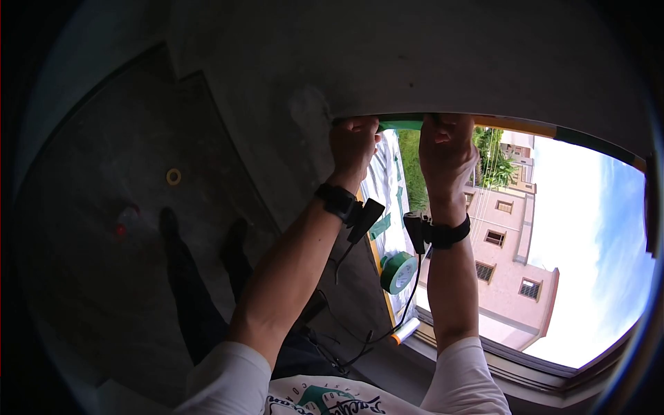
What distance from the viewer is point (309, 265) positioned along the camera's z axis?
0.862ft

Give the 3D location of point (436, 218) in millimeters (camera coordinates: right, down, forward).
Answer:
(142, 17, 279)

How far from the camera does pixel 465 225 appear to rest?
26.7 cm

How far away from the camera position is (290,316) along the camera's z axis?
25.0 centimetres

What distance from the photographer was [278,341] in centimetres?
22.7

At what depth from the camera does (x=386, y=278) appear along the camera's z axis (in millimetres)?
557

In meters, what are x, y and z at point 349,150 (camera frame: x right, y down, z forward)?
(0.018, -0.081, 0.301)

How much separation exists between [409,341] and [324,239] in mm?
869

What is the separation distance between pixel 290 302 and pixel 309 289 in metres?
0.033

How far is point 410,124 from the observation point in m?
0.341

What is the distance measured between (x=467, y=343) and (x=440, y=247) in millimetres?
161

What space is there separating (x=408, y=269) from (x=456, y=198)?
1.314 ft

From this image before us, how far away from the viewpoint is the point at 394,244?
0.564 metres

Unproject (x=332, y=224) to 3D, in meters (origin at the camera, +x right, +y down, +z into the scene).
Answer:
(-0.006, 0.024, 0.283)

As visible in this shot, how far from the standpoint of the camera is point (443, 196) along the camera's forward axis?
0.854 ft

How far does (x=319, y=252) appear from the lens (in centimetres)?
27.3
